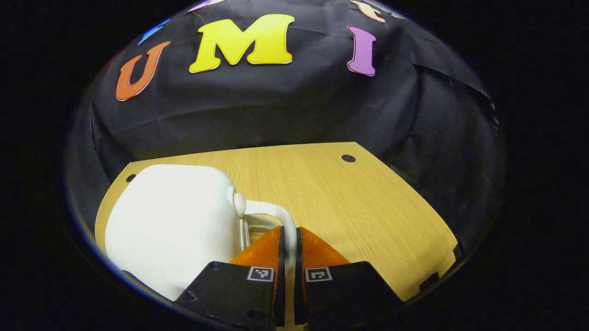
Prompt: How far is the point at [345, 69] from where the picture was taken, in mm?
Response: 391 millimeters

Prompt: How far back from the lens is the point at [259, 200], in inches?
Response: 11.7 inches

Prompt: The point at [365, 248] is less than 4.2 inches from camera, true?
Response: No

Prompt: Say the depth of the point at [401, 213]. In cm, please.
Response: 26.8 centimeters

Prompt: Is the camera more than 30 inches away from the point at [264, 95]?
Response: No

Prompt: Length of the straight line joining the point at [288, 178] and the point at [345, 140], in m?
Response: 0.364 meters

